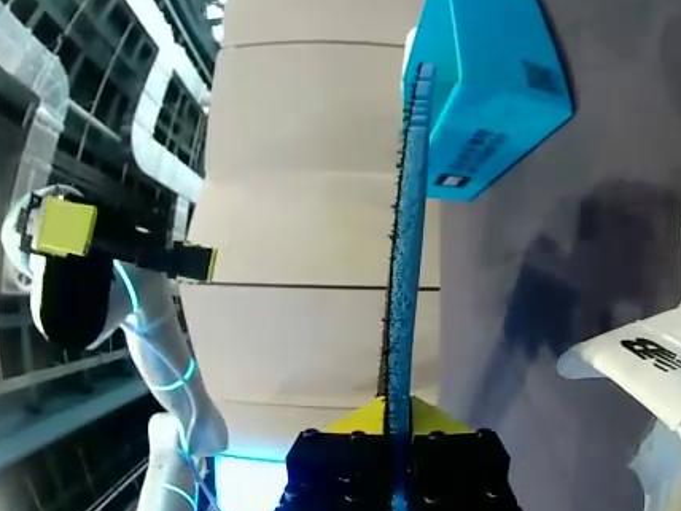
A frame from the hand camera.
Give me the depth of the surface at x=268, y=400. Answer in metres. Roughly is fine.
1.8 meters.

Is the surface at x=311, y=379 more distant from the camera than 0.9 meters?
Yes.

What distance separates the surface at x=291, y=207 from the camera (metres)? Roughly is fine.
1.7 meters.

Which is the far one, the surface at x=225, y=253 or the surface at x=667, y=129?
The surface at x=225, y=253.

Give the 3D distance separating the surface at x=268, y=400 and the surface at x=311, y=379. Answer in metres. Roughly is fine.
0.3 meters.

